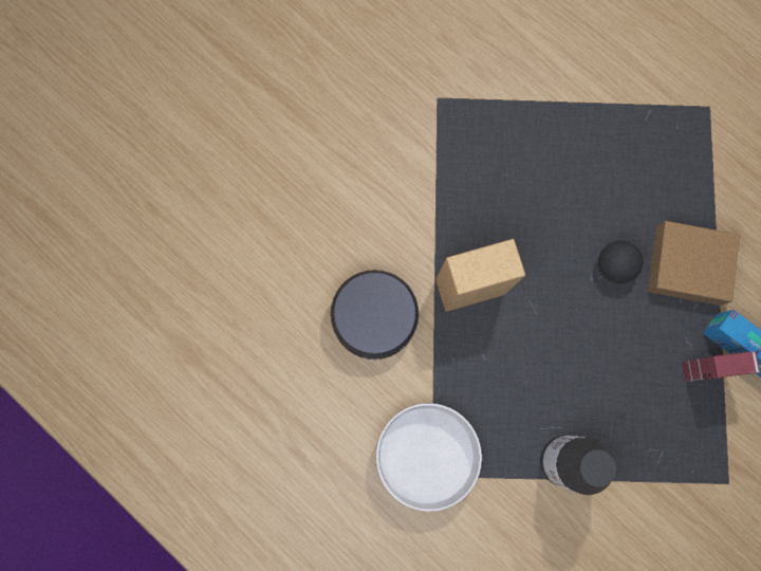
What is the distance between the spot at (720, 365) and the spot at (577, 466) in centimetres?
16.7 cm
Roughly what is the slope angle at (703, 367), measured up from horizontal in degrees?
90°
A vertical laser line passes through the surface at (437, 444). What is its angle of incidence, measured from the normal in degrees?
0°
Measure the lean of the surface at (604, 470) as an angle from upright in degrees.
90°
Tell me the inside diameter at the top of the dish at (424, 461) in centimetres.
9.5 cm
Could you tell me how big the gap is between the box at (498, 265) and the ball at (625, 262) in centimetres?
9.5 cm
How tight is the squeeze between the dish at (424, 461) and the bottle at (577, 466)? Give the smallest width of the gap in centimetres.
6.2 cm
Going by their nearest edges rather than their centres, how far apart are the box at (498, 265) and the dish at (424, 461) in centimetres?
9.3 cm
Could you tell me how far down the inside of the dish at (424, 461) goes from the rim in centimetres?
2.8 cm
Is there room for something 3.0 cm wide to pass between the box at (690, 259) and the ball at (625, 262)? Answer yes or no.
no
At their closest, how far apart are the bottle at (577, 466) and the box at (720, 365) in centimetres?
12.0 cm
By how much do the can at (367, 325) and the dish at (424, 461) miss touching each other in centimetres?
5.2 cm
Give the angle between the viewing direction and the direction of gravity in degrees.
10°
